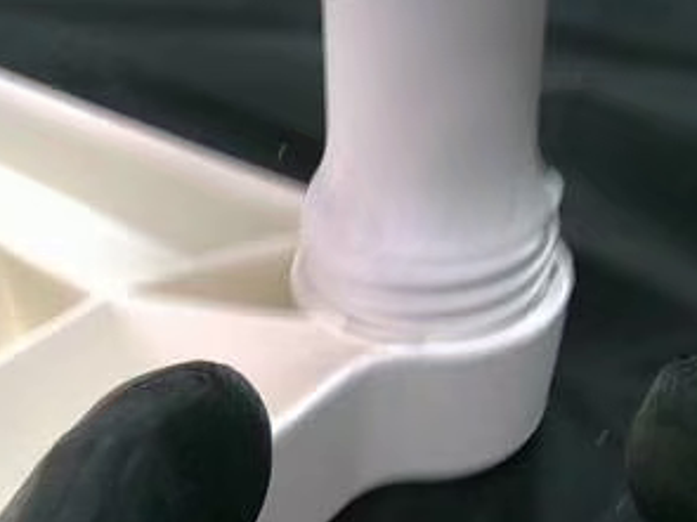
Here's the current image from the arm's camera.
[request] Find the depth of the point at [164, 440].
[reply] 79 mm.
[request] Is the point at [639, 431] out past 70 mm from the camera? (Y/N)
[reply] Y.
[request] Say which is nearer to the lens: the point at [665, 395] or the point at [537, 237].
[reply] The point at [665, 395].
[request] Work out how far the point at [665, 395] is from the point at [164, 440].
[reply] 48 mm.
